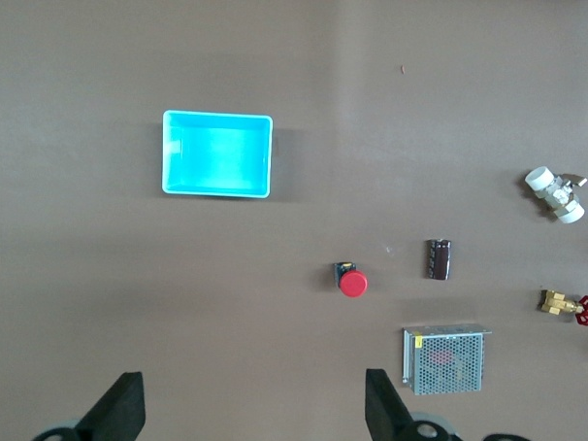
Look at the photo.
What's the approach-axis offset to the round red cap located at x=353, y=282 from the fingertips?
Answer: The round red cap located at x=353, y=282 is 36.5 centimeters ahead.
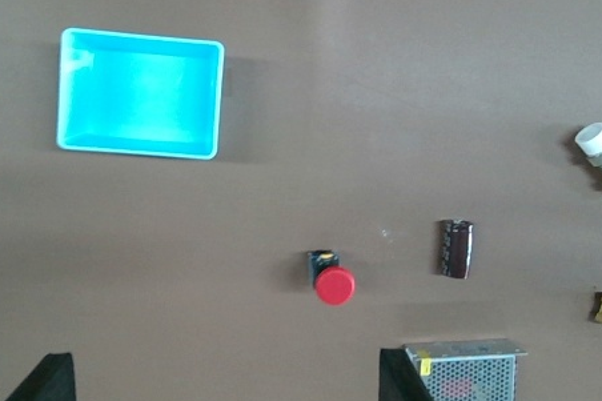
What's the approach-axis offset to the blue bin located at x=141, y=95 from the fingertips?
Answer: The blue bin located at x=141, y=95 is 38.4 centimeters ahead.
